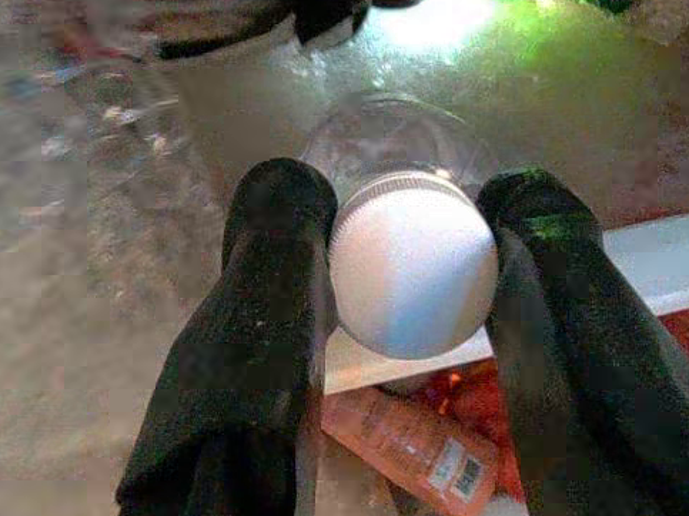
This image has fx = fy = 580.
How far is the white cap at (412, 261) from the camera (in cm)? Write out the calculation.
True size ≈ 2.9 cm
Opposite edges: (395, 174), (432, 355)
Size in pixels = sqrt((432 - 395)^2 + (355 - 174)^2) = 185 px
Depth = focal length * true size / size in pixels = 580 * 2.9 / 185 = 9.1 cm
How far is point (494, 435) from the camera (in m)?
0.329
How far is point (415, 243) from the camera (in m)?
0.087
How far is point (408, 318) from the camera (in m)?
0.088
